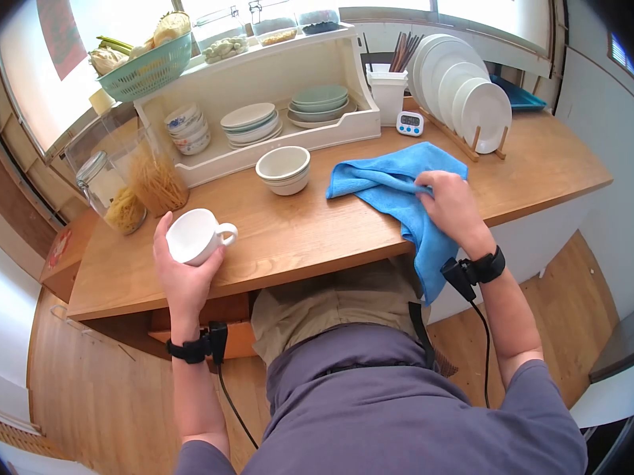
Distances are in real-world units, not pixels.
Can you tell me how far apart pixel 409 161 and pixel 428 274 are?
215mm

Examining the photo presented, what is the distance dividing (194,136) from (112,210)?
0.992 ft

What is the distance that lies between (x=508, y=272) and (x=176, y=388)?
1.709 ft

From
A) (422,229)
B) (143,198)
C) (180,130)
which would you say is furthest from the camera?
(180,130)

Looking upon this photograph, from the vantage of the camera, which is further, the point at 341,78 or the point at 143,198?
the point at 341,78

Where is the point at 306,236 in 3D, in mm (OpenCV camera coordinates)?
(-18, -2, 397)

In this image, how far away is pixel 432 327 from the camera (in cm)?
102.0

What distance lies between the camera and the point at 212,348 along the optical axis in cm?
33.2

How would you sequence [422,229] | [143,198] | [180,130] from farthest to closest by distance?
[180,130]
[143,198]
[422,229]

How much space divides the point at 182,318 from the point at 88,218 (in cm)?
84.1

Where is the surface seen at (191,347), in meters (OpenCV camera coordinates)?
(-0.181, 0.159, 0.292)

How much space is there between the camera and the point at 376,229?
1.262 feet

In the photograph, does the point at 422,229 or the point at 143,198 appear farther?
the point at 143,198

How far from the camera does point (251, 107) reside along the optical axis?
549 mm

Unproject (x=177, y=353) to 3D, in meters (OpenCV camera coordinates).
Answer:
(-0.202, 0.169, 0.282)

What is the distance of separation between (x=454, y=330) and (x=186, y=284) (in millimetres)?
1165

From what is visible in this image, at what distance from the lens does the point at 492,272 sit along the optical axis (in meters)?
0.259

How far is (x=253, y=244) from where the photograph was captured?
0.404 metres

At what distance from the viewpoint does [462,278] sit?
12.11 inches

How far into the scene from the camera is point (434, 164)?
413 millimetres

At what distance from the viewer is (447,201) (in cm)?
29.6

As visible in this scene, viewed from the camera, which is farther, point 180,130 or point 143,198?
point 180,130

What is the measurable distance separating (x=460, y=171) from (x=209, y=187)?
546mm
